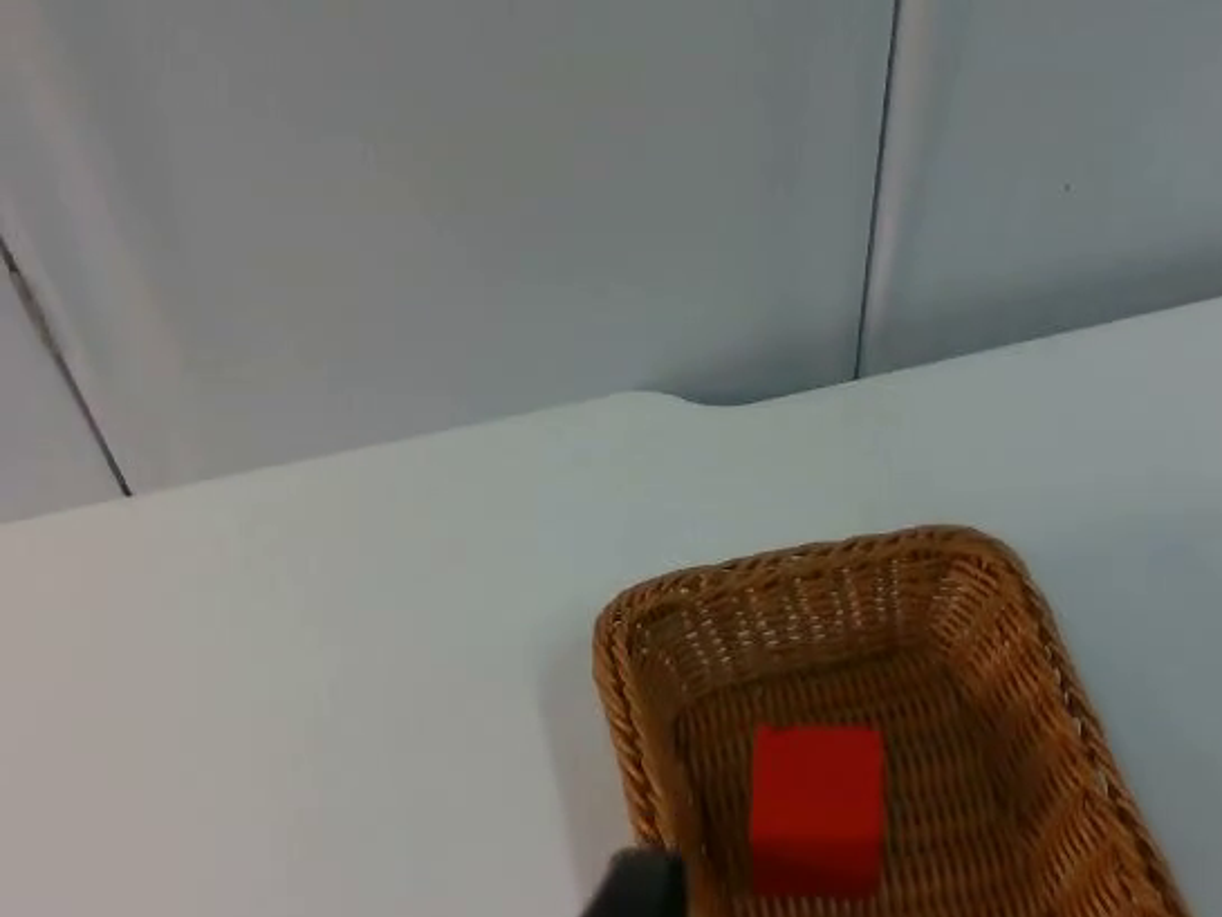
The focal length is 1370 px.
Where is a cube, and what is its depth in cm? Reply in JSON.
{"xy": [812, 810], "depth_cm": 51.0}
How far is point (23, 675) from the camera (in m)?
0.624
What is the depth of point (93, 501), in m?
0.688
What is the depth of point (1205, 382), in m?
0.759
